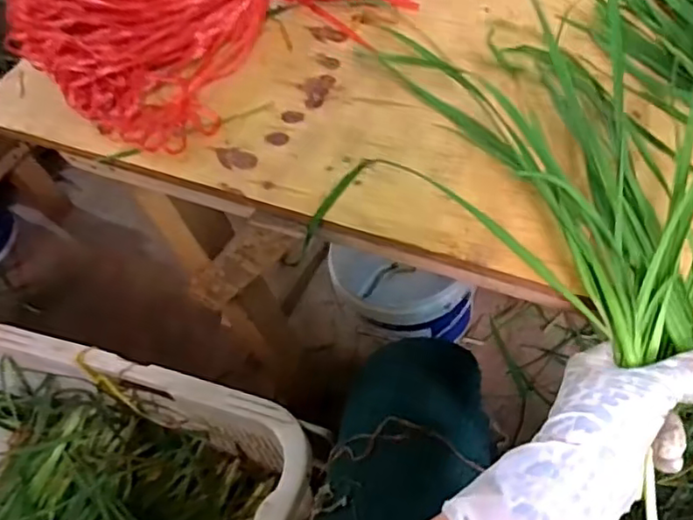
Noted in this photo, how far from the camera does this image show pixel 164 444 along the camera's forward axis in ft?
2.77

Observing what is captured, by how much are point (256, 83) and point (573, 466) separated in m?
0.43

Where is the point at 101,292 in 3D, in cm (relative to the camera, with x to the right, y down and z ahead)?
(-46.0, 7.1, 133.5)

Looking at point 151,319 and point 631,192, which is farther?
point 151,319

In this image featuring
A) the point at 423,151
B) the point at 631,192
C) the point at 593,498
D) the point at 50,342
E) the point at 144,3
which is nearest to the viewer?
the point at 593,498

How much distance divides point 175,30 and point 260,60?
72 mm

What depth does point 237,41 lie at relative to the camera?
24.07 inches

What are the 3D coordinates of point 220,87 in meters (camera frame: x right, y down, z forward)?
(-0.102, -0.146, 0.589)

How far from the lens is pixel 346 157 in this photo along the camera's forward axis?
51.0 centimetres

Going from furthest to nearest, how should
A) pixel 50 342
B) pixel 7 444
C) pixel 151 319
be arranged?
pixel 151 319
pixel 7 444
pixel 50 342

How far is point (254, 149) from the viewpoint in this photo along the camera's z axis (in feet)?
1.77

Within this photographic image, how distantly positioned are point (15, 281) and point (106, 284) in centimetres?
18.5

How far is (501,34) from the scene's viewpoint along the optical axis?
22.42 inches

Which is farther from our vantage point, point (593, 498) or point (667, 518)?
point (667, 518)

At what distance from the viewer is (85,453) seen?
2.789 feet

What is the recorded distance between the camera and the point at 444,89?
0.53m

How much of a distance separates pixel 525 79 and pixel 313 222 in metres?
0.21

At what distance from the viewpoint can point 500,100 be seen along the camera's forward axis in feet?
1.68

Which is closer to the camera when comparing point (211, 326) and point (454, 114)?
point (454, 114)

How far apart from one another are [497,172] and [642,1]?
245mm

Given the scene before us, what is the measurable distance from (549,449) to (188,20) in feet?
1.60

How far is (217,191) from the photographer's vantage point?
20.72 inches

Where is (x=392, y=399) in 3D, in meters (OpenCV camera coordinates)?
(0.039, 0.114, 0.508)
